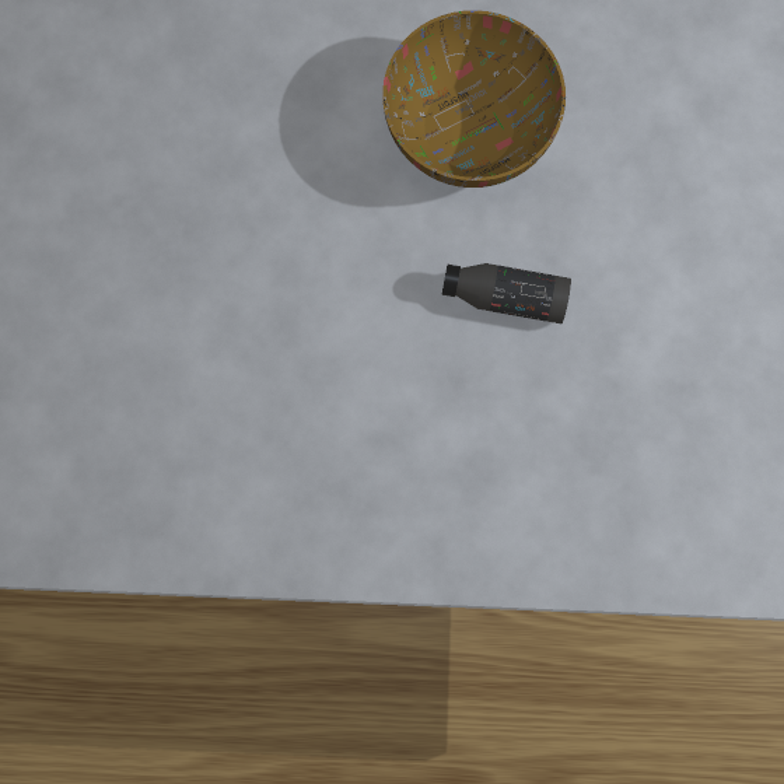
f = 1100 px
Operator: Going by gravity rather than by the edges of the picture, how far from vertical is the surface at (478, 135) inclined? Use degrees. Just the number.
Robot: 90
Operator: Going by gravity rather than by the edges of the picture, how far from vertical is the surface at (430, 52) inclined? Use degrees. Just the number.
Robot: 28
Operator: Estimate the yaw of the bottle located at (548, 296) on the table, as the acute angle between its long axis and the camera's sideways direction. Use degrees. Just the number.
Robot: 11
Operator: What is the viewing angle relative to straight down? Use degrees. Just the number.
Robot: 11
